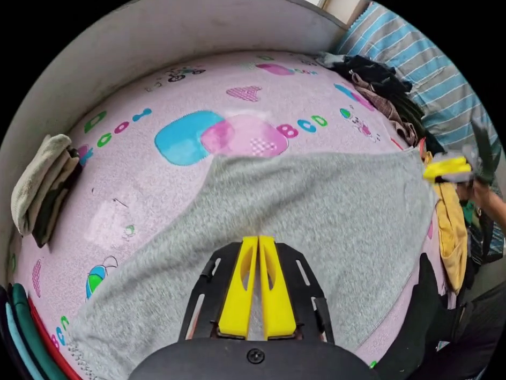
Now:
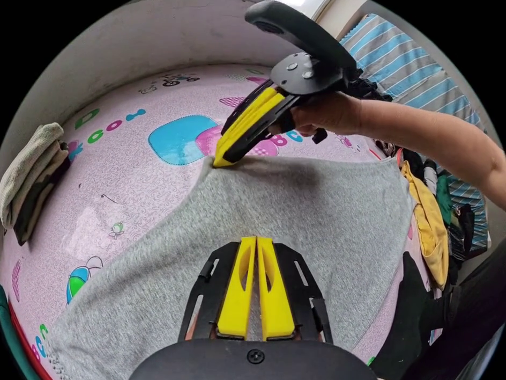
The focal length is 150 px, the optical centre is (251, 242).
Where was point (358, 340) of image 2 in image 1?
[360, 343]
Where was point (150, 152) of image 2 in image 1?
[156, 153]
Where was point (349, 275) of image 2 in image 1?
[357, 278]
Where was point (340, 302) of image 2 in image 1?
[345, 306]
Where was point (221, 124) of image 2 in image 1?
[227, 118]
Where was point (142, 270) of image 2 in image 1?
[150, 272]
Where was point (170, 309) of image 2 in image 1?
[175, 306]
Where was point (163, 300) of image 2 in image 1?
[169, 298]
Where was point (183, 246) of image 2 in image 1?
[186, 250]
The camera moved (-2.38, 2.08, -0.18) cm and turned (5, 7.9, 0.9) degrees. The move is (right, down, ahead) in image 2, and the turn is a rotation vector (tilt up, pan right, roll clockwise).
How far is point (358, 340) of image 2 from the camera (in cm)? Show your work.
Match in image 1: (360, 343)
Lens distortion: too large to triangulate
Depth ≈ 20.0 cm
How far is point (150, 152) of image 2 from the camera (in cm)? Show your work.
Match in image 1: (156, 153)
Lens distortion: too large to triangulate
Depth ≈ 21.2 cm
